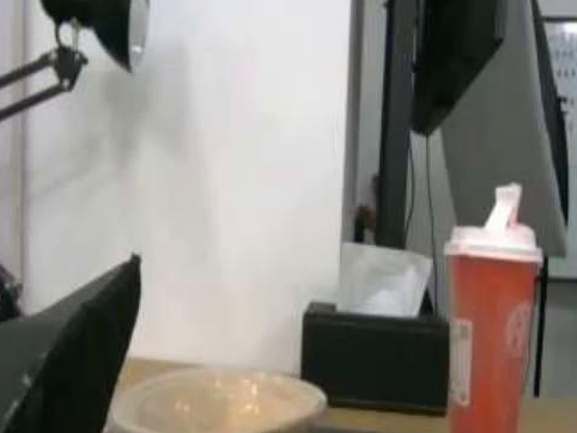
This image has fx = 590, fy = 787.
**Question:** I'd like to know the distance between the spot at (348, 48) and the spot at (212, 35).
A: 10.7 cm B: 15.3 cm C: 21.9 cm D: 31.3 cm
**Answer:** C

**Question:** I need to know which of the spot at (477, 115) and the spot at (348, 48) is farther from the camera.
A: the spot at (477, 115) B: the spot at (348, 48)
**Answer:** A

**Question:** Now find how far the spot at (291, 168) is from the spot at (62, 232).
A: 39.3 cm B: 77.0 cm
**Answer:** A

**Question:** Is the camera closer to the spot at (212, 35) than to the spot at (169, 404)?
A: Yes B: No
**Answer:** B

